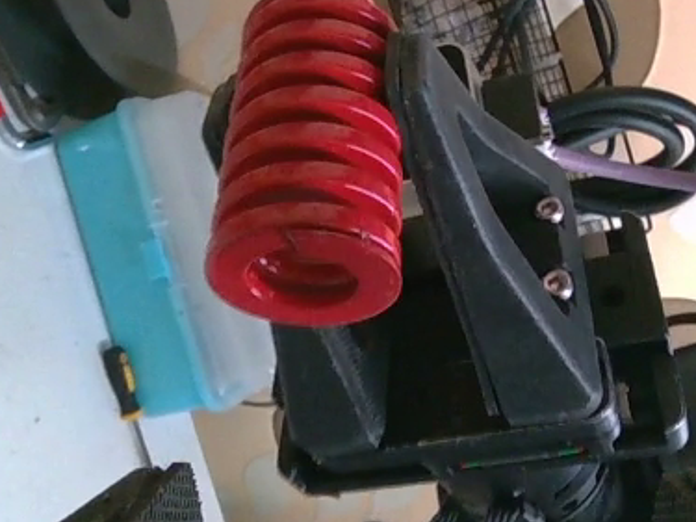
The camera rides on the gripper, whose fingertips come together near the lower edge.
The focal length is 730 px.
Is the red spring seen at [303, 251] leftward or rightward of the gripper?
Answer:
Left.
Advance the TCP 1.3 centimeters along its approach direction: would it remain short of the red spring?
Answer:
Yes.
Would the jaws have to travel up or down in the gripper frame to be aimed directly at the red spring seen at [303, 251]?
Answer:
Up.
